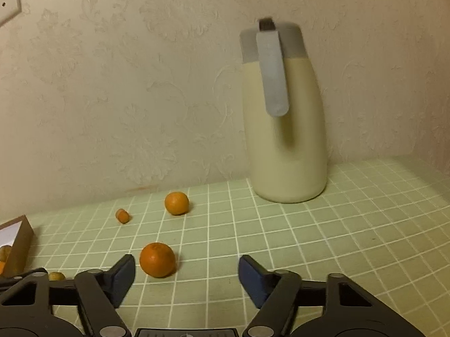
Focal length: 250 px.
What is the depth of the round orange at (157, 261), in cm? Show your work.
True size: about 4.1 cm
Edges: (157, 242), (157, 277)
Apparent size = 277 - 242 = 35 px
Distance from the camera = focal length * true size / apparent size = 250 * 4.1 / 35 = 29.3 cm
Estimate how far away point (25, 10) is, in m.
0.346
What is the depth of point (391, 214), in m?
0.278
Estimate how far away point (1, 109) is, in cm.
45.5
